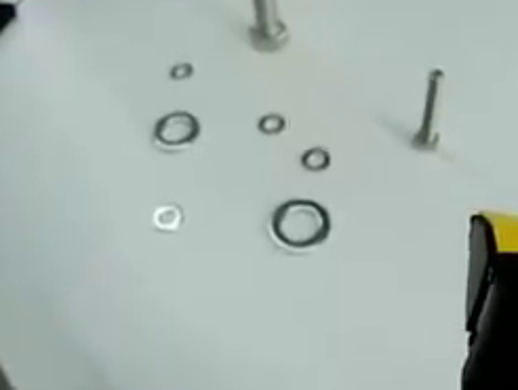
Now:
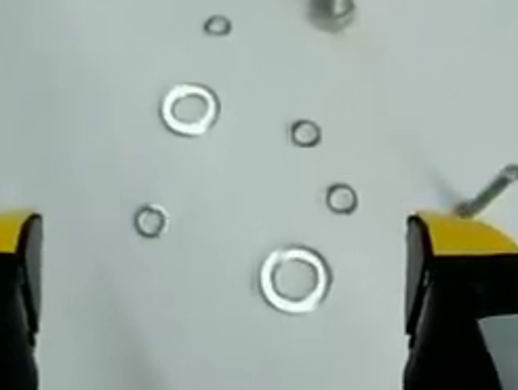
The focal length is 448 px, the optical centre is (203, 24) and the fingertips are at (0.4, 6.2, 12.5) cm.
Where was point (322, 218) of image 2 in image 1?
[304, 177]
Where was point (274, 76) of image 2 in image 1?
[237, 92]
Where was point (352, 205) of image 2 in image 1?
[325, 161]
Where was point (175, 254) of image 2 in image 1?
[194, 236]
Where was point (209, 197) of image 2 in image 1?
[209, 188]
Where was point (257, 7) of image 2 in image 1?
[209, 48]
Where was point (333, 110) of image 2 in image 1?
[291, 102]
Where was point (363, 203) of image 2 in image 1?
[333, 158]
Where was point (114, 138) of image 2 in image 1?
[119, 167]
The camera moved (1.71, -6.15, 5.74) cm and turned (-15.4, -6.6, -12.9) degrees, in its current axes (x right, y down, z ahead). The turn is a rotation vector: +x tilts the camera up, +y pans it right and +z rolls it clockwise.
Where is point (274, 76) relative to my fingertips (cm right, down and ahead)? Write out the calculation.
Match in image 1: (237, 92)
Lens distortion: small
Without the rotation = (237, 92) rotated by (15.4, 6.6, 12.9) degrees = (286, -16)
Shift in y = -16 - 76 = -92 px
Pixels from centre = -16 - 24 = -40 px
Depth = (focal length * move down - pixels from centre * move ahead) / shift = (448 * (-6.15) - (-40) * 5.74) / (-92) = (-2755.2 - (-229.6)) / (-92) = -2525.6 / (-92) = 27.5 cm
Right of the camera = (x - centre x) * depth / focal length = (274 - 203) * 27.5 / 448 = 4.4 cm
Down from the camera = (y - centre y) * depth / focal length = (76 - 24) * 27.5 / 448 = 3.2 cm
From the fingertips = (right, down, depth) - fingertips = (4.4, 3.2, 27.5) - (0.4, 6.2, 12.5) = (4.0, -3.0, 15.0) cm
Between the fingers? no
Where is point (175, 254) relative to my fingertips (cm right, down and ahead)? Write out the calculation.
Match in image 1: (194, 236)
Lens distortion: large, but it has little effect on this depth
Without the rotation = (194, 236) rotated by (15.4, 6.6, 12.9) degrees = (214, 102)
Shift in y = 102 - 254 = -152 px
Pixels from centre = 102 - 24 = 78 px
Depth = (focal length * move down - pixels from centre * move ahead) / shift = (448 * (-6.15) - 78 * 5.74) / (-152) = (-2755.2 - 447.72) / (-152) = -3202.92 / (-152) = 21.1 cm
Right of the camera: about -1.4 cm
Down from the camera: about 12.0 cm
From the fingertips = (right, down, depth) - fingertips = (-1.4, 12.0, 21.1) - (0.4, 6.2, 12.5) = (-1.8, 5.8, 8.6) cm
Between the fingers? no
